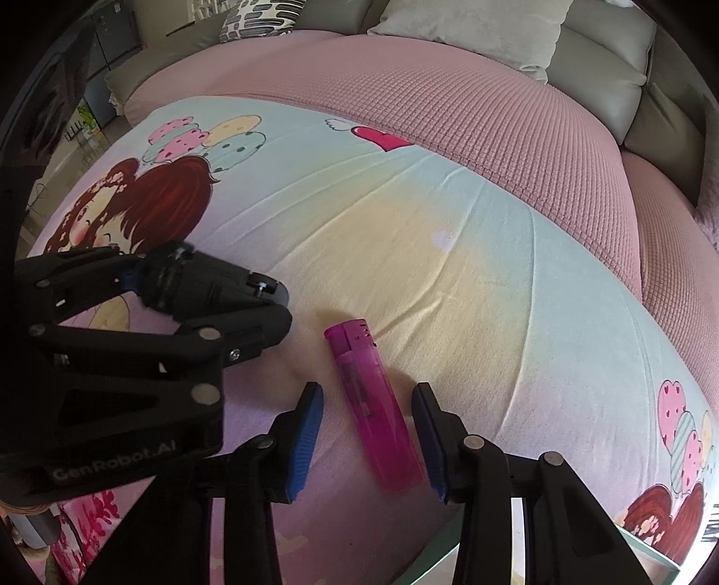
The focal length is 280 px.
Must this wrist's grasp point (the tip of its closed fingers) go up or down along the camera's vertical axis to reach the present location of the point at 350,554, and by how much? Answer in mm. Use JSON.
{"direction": "down", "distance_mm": 74}

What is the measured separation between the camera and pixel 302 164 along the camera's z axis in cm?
17.5

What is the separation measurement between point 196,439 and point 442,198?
178 millimetres

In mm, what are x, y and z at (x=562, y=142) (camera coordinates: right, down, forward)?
(237, -209, 216)

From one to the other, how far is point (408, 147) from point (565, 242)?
0.142 m

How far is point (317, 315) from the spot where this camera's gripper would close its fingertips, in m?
0.045

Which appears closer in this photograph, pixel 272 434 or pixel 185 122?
pixel 272 434

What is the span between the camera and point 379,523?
0.328 feet

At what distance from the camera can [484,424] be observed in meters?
0.113

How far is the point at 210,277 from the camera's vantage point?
110mm

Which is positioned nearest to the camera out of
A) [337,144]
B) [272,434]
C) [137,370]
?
[137,370]

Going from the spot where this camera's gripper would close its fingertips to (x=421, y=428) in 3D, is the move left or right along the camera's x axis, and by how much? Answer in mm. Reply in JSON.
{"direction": "right", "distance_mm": 20}

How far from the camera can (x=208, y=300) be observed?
109 millimetres

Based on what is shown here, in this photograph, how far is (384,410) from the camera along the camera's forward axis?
4.38 inches

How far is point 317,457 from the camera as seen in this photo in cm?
11.2

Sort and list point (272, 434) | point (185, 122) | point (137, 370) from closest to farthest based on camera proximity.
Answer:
point (137, 370), point (272, 434), point (185, 122)

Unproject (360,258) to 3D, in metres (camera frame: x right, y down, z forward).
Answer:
(-0.002, -0.031, 0.144)

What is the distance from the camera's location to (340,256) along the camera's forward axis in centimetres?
14.4

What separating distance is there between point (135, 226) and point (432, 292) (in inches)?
9.18

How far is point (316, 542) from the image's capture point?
97mm

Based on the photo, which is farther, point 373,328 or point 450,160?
point 450,160

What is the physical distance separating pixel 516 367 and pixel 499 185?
159 mm

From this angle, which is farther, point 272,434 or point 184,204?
point 184,204

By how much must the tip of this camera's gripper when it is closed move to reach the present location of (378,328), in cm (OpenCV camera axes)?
(0.6, -3.1, 0.1)

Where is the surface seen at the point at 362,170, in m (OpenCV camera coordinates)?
(-0.001, -0.102, 0.172)

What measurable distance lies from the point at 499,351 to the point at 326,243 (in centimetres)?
10.7

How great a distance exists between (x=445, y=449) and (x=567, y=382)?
98 millimetres
